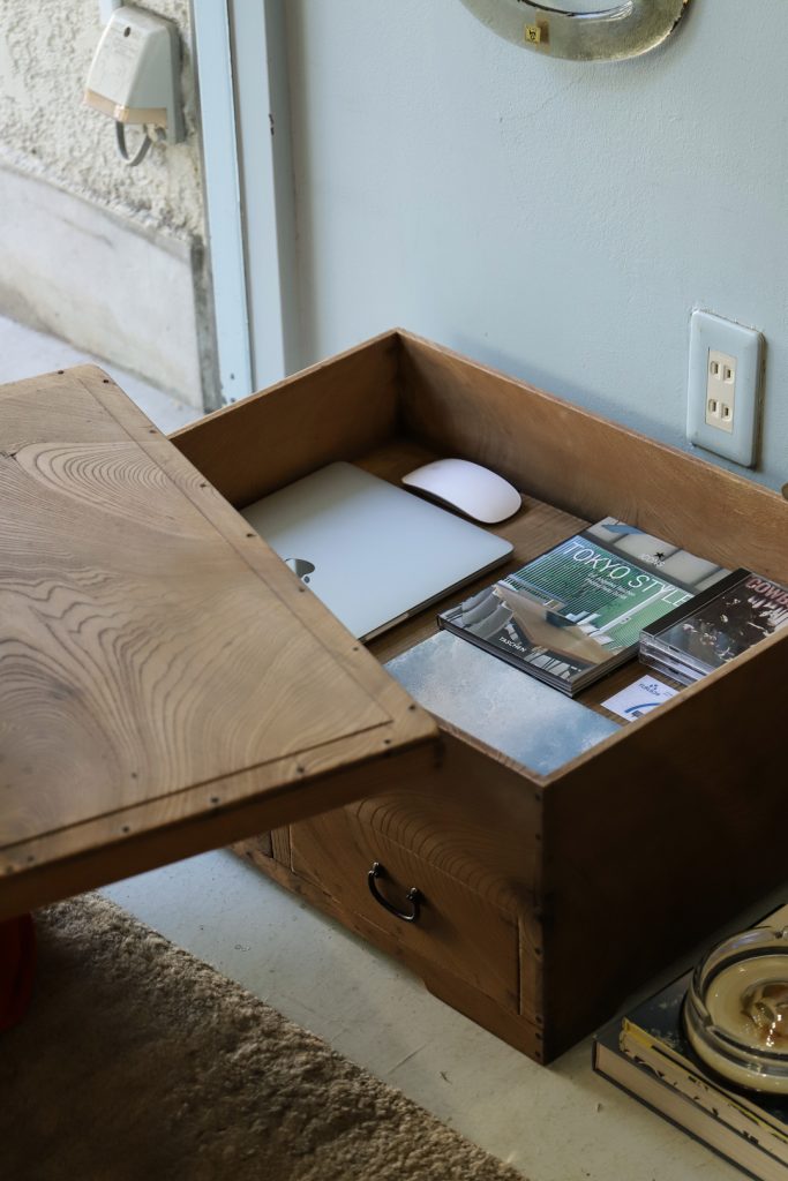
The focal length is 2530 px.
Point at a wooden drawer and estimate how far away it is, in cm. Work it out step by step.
Pixel: (437, 911)
Edges: (295, 826), (518, 977)
Apparent size = sqrt((518 - 295)^2 + (977 - 826)^2) = 269 px
Actual size: about 17.3 cm
Distance from the camera = focal length * actual size / apparent size = 2530 * 17.3 / 269 = 162.7 cm
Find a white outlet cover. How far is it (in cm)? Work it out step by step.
Pixel: (744, 386)
Edges: (720, 315), (735, 461)
Apparent size = sqrt((735 - 720)^2 + (461 - 315)^2) = 147 px
Actual size: about 9.8 cm
Distance from the camera = focal length * actual size / apparent size = 2530 * 9.8 / 147 = 168.7 cm
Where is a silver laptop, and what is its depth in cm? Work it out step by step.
Pixel: (372, 546)
Edges: (244, 512), (496, 564)
Apparent size = sqrt((496 - 244)^2 + (564 - 512)^2) = 257 px
Actual size: about 17.9 cm
Distance from the camera = focal length * actual size / apparent size = 2530 * 17.9 / 257 = 176.2 cm
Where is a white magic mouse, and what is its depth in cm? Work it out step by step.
Pixel: (466, 489)
Edges: (408, 472), (520, 505)
Apparent size = sqrt((520 - 408)^2 + (505 - 472)^2) = 117 px
Actual size: about 8.3 cm
Distance from the camera = focal length * actual size / apparent size = 2530 * 8.3 / 117 = 179.5 cm
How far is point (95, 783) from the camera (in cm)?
130.3
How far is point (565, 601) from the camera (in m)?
1.692
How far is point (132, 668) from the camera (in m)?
1.374
